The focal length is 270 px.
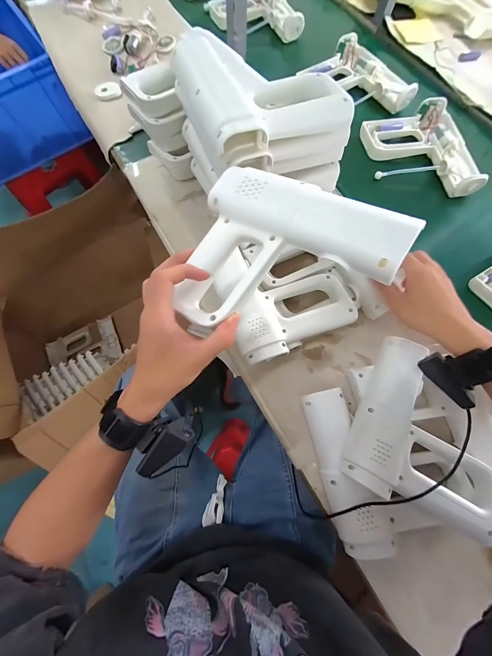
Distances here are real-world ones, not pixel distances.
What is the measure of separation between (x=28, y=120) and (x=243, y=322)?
3.201 ft

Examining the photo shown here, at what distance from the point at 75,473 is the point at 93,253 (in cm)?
93.5

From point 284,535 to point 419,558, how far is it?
19.4 centimetres

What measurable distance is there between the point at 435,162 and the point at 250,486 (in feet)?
2.438

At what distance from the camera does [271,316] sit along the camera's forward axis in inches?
15.43

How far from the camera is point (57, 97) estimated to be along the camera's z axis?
802mm

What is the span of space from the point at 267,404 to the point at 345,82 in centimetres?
74.1

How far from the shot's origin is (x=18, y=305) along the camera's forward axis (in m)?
0.947

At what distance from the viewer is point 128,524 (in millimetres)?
472

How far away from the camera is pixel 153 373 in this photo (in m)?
0.253

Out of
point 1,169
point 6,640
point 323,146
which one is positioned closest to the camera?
point 6,640

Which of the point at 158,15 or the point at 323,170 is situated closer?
the point at 323,170

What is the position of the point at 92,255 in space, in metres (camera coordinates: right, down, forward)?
(-0.577, -0.271, 1.011)

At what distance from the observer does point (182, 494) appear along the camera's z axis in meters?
0.506

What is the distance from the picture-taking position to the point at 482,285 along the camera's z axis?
456mm

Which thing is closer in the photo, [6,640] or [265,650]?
[6,640]

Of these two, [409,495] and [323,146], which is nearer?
[409,495]

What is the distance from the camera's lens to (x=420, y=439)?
0.357m

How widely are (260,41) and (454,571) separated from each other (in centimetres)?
115.1

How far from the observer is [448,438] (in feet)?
1.271

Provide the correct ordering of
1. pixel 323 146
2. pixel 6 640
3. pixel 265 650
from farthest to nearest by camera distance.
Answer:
1. pixel 323 146
2. pixel 265 650
3. pixel 6 640

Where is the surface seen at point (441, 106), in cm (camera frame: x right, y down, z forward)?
(40.7, -46.2, 56.1)

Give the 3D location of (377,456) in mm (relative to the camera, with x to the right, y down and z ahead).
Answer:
(163, 158, 333)
